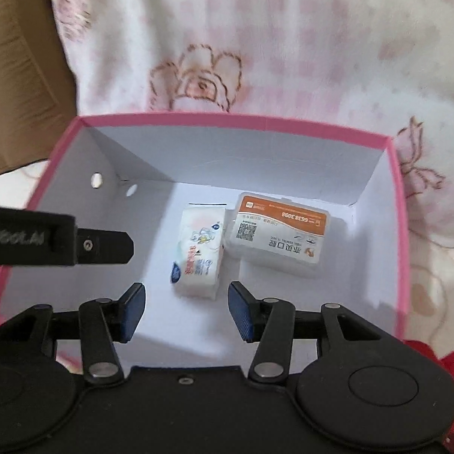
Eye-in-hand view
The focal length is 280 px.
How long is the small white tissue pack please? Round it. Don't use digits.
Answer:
Nine centimetres
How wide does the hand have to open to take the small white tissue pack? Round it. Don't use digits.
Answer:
Four centimetres
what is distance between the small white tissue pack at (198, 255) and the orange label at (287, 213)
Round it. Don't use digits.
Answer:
Nine centimetres
